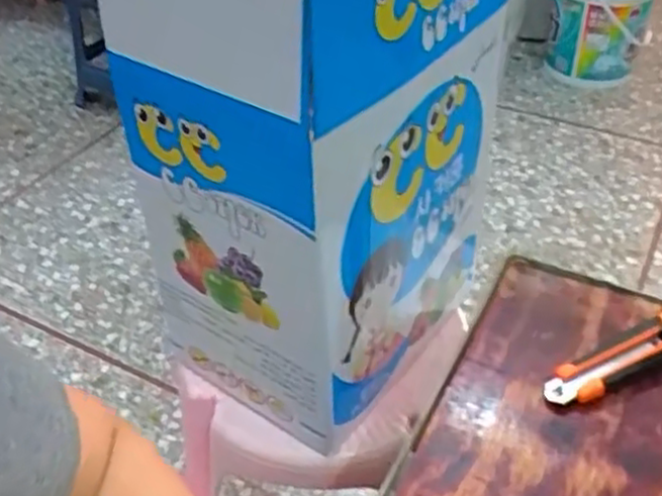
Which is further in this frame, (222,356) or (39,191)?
(39,191)

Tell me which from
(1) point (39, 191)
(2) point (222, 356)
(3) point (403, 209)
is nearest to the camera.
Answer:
(3) point (403, 209)

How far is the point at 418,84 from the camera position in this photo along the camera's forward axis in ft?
1.931

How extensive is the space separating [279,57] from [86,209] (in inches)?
57.71

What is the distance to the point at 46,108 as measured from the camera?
2235 millimetres

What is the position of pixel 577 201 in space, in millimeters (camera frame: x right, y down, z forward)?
(576, -109, 1745)

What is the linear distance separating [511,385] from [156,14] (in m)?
0.376

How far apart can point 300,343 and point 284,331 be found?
0.060 ft

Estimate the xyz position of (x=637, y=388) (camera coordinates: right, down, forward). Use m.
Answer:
(0.224, 0.102, 0.553)

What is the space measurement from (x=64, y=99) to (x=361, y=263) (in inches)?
74.61

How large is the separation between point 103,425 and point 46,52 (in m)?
2.407

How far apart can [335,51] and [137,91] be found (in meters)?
0.191

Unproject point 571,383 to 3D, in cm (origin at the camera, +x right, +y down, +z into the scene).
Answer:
(17.5, 9.8, 55.3)

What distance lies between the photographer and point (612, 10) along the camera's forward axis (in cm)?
189.6

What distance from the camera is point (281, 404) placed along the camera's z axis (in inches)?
29.83

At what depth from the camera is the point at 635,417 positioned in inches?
21.03

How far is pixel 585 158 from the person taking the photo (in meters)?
1.851

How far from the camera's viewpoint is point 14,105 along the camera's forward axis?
2.269 meters

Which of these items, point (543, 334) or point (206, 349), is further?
point (206, 349)

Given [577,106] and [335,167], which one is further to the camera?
[577,106]

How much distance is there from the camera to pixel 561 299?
24.93 inches

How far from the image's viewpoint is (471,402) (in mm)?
561

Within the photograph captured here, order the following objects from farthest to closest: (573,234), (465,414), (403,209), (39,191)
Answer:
(39,191) > (573,234) > (403,209) > (465,414)
